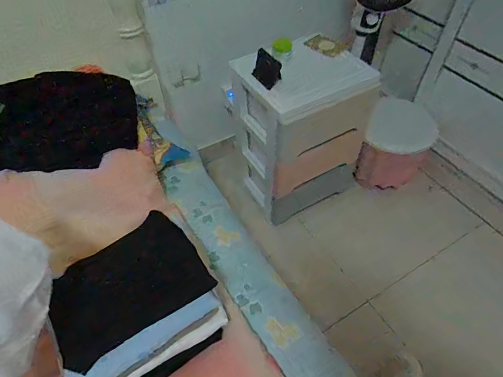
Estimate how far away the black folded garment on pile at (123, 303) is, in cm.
54.9
